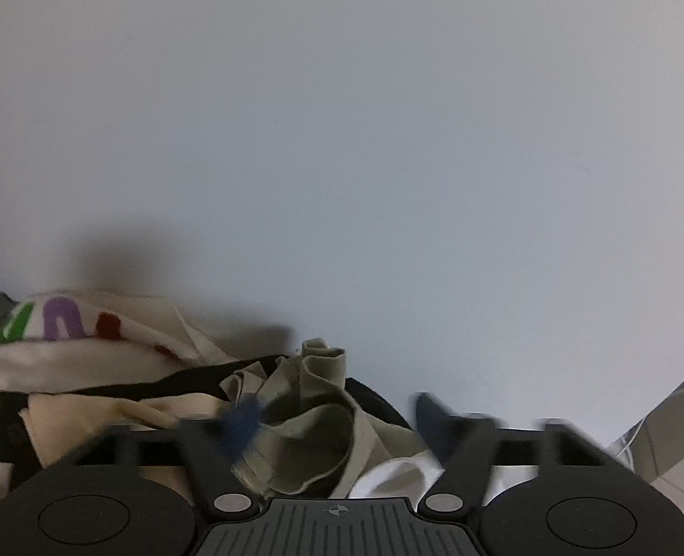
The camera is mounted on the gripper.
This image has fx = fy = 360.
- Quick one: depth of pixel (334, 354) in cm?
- Approx. 30.2 cm.
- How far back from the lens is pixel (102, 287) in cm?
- Approx. 36.5 cm.
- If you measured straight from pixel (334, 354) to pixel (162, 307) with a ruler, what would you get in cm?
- Approx. 20.8 cm.
